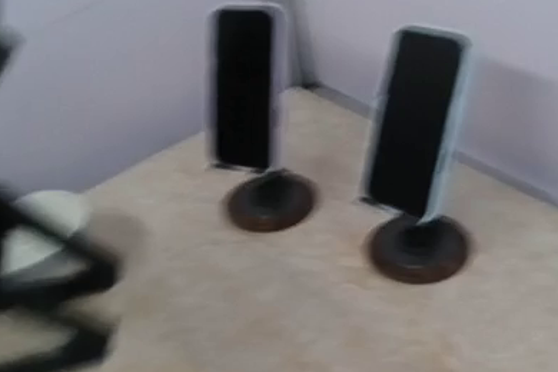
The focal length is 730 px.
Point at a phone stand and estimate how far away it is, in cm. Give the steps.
Pixel: (414, 252)
Edge pixels: (368, 249), (468, 249)
Size in the image = 468 - 368 = 100 px
Physical size ~ 8.8 cm
Distance = focal length * physical size / size in the image = 730 * 8.8 / 100 = 64.2 cm
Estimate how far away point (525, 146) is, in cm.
71.0
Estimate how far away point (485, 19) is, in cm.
66.3
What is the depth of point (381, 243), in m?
0.645
